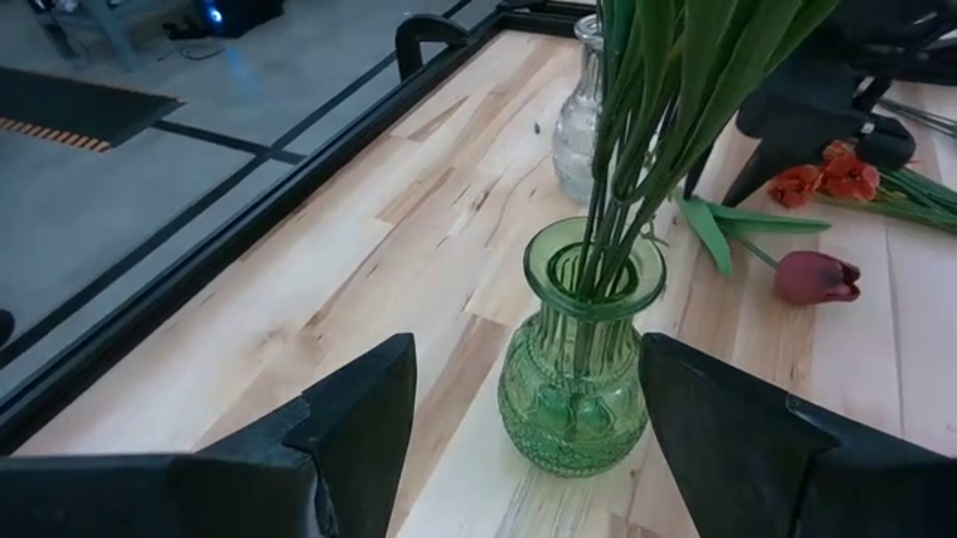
Query: Measuring the gap starting at the gripper and ending at the maroon bloom, which direction would the ruler point, from the camera's view, left or right?
Result: Right.
Query: If the maroon bloom and the green vase exchange spots in this image, where does the maroon bloom sit relative to the green vase, left or right?
Result: Left.
